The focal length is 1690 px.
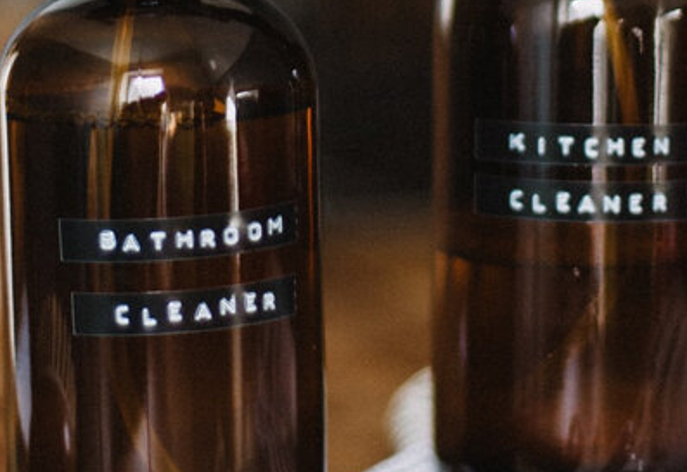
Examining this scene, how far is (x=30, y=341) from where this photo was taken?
41cm

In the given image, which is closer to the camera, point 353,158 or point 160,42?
point 160,42

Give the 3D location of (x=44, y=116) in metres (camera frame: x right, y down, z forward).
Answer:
(-0.07, -0.03, 0.40)

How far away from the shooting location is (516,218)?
1.46 ft

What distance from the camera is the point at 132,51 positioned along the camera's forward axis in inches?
15.3

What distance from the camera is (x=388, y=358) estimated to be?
680 millimetres

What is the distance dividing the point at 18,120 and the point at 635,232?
0.16 metres

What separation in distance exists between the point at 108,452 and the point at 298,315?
6 cm

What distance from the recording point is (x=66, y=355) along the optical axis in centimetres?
40

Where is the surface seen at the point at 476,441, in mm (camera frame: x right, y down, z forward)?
(36, 56, 468)

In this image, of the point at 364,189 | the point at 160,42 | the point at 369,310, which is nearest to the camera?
the point at 160,42

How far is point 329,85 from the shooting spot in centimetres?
85

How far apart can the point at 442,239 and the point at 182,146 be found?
107 mm

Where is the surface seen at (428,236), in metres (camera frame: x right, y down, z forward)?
(0.04, 0.00, 0.89)

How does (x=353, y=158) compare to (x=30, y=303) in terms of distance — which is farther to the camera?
(x=353, y=158)

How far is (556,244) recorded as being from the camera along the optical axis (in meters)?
0.44

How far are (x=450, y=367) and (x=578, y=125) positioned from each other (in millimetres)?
82

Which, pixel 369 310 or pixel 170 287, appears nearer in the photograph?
pixel 170 287

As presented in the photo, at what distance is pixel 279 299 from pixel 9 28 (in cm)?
39

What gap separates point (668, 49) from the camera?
435 millimetres

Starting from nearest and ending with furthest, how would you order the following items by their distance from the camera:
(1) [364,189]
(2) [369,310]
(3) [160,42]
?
(3) [160,42], (2) [369,310], (1) [364,189]

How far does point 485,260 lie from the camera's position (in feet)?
1.50
